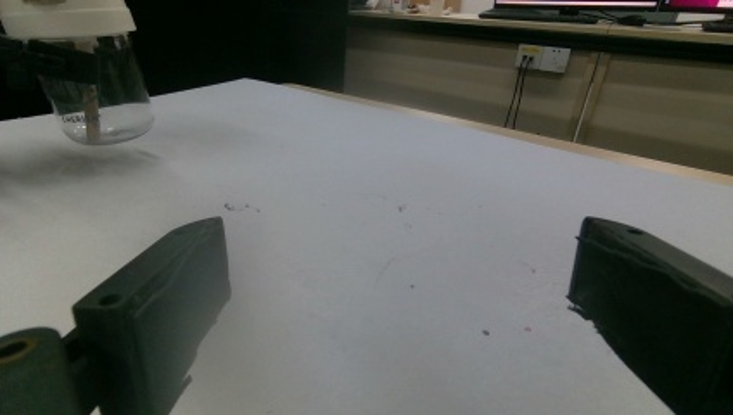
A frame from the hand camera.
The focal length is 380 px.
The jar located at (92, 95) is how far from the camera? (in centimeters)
Its depth is about 29.7 centimeters.

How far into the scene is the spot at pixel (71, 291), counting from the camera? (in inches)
Close to 8.0 inches.

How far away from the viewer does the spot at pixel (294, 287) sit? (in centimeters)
21.0 centimeters from the camera.

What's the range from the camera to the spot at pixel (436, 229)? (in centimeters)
It's roughly 26.6 centimeters from the lens.

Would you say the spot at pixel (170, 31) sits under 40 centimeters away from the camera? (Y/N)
N

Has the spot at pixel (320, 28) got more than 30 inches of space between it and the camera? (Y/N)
Y

